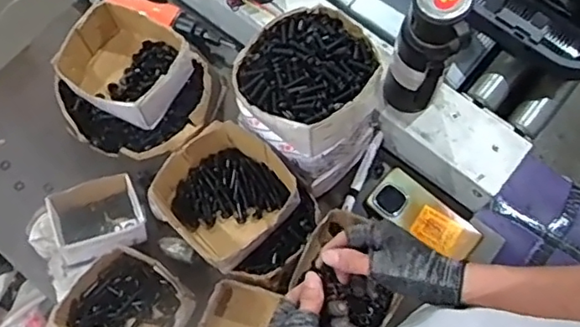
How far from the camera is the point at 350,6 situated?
0.933 m

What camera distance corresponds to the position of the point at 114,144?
0.844 metres

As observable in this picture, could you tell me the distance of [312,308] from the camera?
0.610m

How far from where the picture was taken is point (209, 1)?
97.7 centimetres

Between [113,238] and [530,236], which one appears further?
[530,236]

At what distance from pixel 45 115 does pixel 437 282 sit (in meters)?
0.680

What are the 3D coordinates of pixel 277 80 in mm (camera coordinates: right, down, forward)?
(-14, -95, 667)

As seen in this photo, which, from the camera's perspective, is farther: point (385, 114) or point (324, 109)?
point (385, 114)

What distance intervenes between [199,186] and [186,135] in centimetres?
10.2

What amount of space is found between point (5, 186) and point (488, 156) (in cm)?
72.2

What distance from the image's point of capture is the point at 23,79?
0.949 meters

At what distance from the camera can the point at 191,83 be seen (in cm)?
87.1

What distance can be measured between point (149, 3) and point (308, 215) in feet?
1.426

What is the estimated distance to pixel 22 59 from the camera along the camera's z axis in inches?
37.64

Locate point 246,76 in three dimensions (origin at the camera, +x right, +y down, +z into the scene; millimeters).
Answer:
(-49, -99, 663)

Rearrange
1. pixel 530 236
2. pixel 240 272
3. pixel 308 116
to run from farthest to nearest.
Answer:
pixel 530 236, pixel 240 272, pixel 308 116

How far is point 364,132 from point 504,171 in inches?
8.02

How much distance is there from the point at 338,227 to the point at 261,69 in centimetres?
29.6

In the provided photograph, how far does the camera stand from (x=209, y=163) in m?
0.786

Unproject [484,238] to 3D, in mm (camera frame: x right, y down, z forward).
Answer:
(282, 109, 847)

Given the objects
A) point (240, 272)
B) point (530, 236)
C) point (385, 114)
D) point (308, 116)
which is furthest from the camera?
point (530, 236)

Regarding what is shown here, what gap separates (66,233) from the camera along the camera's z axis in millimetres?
832

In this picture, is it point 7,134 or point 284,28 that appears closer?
point 284,28
